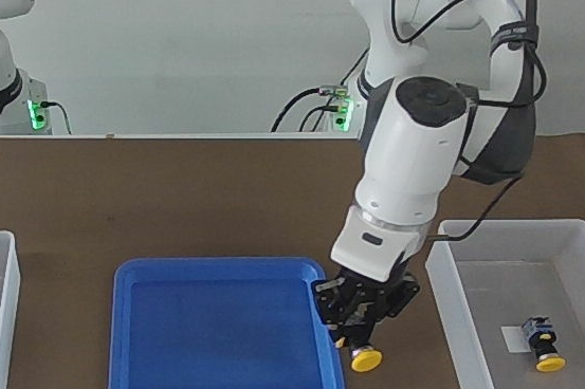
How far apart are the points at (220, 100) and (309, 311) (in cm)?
114.1
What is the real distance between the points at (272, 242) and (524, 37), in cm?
50.4
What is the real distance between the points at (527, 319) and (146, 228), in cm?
62.5
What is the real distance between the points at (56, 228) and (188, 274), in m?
0.247
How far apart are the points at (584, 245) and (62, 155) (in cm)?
89.6
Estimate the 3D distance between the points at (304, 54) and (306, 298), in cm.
106.4
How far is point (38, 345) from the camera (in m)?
0.976
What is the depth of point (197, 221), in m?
1.130
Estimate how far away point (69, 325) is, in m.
1.000
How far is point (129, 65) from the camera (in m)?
1.861
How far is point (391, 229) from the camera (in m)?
0.687
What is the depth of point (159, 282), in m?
1.046
